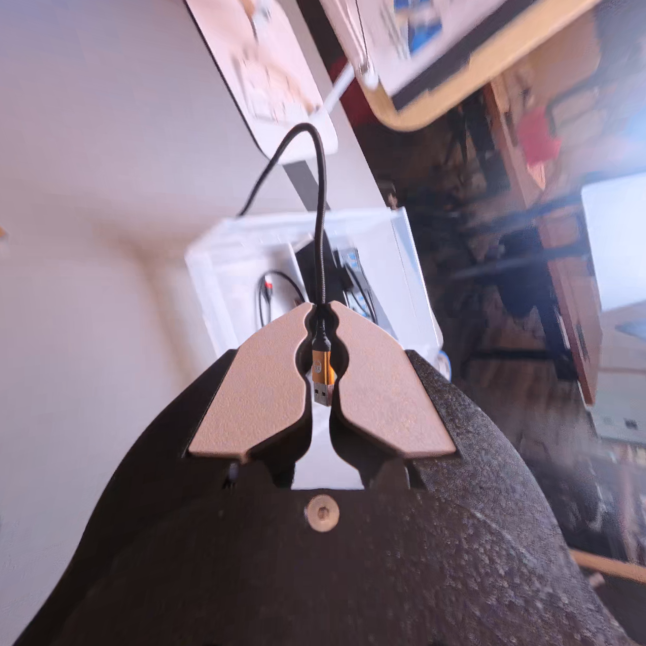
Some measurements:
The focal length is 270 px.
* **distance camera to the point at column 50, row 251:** 236 mm
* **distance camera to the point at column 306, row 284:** 389 mm
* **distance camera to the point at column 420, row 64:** 268 mm
